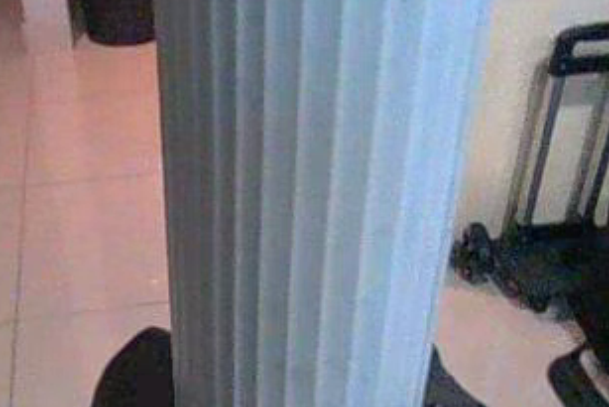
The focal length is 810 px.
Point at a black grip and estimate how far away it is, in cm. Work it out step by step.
Pixel: (564, 64)
Opposite edges: (595, 25), (599, 73)
Size in pixels = √((599 − 595)² + (73 − 25)²) = 48 px
Physical size ≈ 7.3 cm
Depth = focal length × physical size / size in pixels = 810 × 7.3 / 48 = 123.2 cm
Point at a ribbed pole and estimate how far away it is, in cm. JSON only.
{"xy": [308, 272], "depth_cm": 5.8}
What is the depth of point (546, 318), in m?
1.340
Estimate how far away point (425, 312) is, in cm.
6.4
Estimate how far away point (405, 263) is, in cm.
6.0
